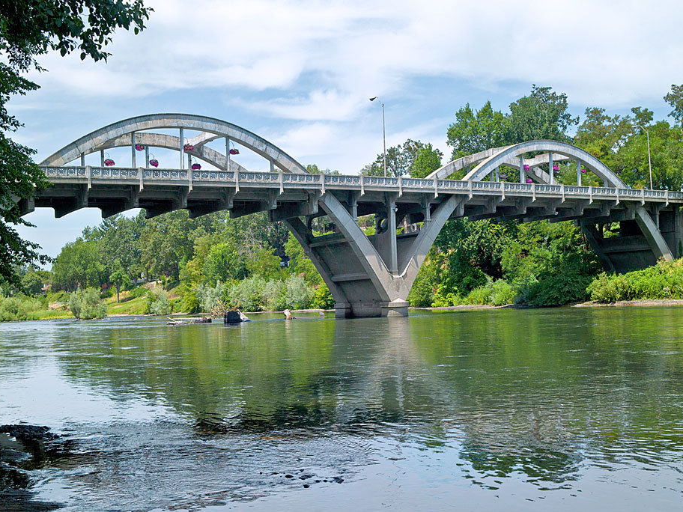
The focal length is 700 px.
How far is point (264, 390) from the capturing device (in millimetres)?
15109

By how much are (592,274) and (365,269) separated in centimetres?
3063

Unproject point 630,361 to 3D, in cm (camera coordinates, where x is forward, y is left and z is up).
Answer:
(1809, -745, -271)

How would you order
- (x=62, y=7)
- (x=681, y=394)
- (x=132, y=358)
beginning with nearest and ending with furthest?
1. (x=62, y=7)
2. (x=681, y=394)
3. (x=132, y=358)

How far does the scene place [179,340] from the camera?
34281mm

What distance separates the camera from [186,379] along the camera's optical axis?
1761 centimetres

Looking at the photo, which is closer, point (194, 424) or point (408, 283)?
point (194, 424)

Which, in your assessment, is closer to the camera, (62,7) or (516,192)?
(62,7)

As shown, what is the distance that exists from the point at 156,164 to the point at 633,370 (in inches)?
1384

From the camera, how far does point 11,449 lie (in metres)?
9.91

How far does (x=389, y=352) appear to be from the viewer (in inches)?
925

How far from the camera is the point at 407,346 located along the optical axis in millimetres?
25969

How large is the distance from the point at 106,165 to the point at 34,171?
26846mm

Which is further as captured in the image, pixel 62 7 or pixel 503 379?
pixel 503 379

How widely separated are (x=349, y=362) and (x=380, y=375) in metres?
3.44

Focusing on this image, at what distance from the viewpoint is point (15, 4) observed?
10383 mm

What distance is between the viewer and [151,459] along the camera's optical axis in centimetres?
915

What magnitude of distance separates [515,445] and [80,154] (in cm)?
3727

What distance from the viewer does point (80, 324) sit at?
223 feet

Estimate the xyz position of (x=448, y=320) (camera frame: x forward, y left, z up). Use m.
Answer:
(45.28, -6.89, -4.18)

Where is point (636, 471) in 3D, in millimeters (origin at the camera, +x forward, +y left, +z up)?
(7813, -3291, -2399)

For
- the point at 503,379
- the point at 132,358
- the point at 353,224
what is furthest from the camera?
the point at 353,224

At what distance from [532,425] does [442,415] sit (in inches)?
62.8
